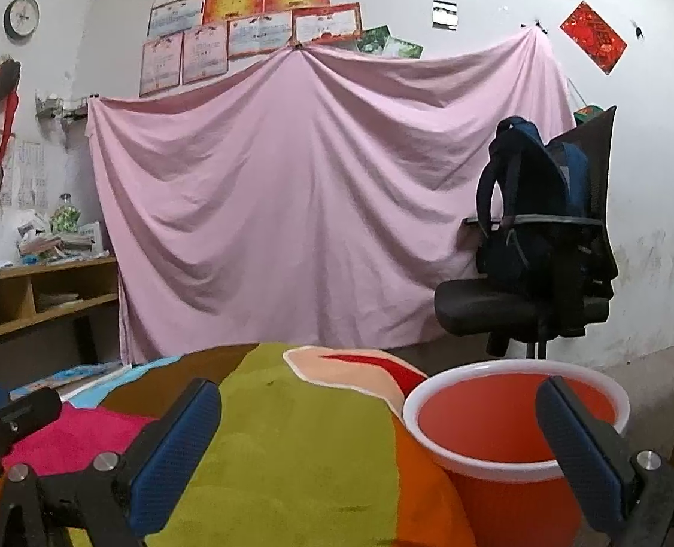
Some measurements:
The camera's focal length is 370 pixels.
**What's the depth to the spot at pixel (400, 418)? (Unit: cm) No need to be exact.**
38 cm.

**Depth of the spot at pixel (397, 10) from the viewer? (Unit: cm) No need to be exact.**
118 cm.

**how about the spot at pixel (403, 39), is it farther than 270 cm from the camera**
No.

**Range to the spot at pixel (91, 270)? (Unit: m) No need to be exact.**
1.13 m.

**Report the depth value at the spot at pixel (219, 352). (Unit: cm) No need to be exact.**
57 cm.

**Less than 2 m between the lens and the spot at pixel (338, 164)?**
Yes.

